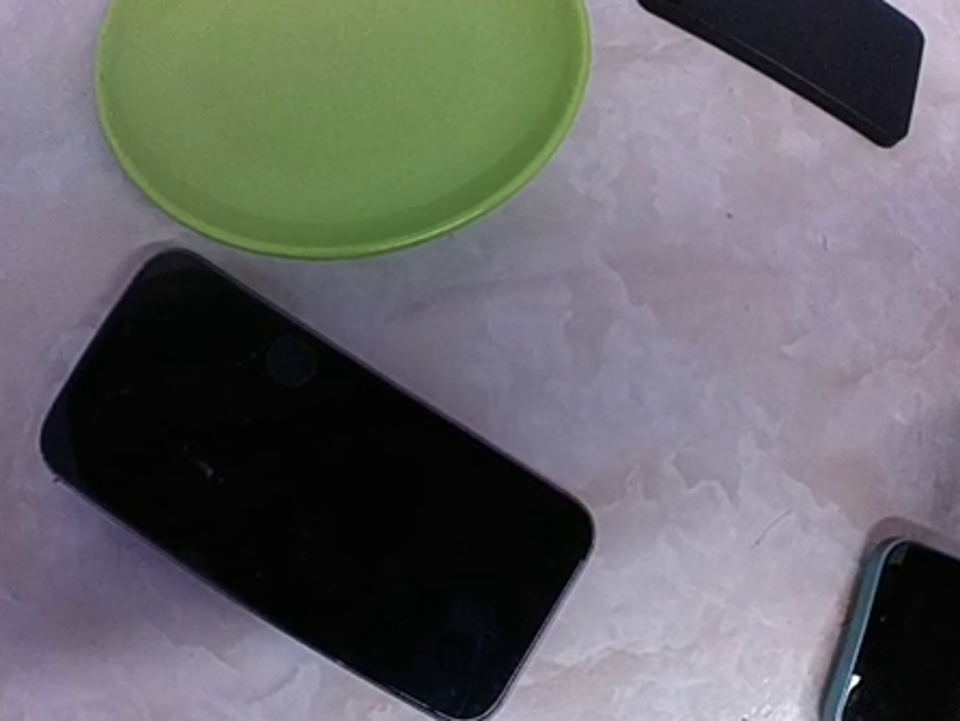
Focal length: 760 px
- Would the phone located at 306,485 make it through a 0.04 m-wide passage? Answer yes or no.
- No.
- Tell me the distance from the viewpoint to the phone located at 306,485. Tell me briefly.
- It's 0.189 m away.
- Could you estimate how far the green plate located at 326,87 is from the camera? Tell me briefly.
- The depth is 0.204 m.
